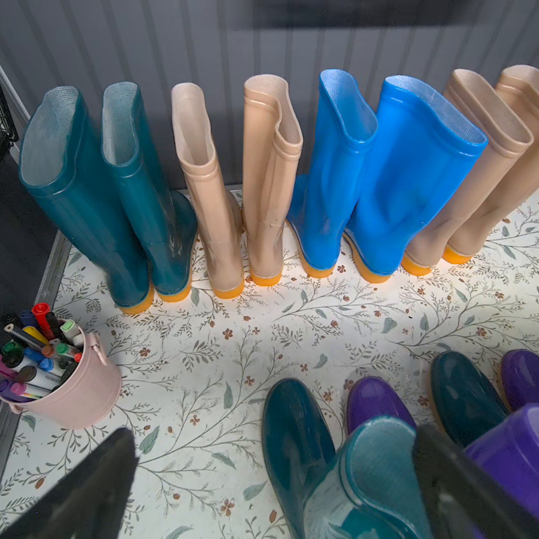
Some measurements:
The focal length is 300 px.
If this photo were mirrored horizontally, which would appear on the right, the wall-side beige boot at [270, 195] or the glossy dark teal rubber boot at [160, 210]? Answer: The glossy dark teal rubber boot
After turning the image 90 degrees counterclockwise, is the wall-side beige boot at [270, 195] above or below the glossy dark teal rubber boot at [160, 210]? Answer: Above
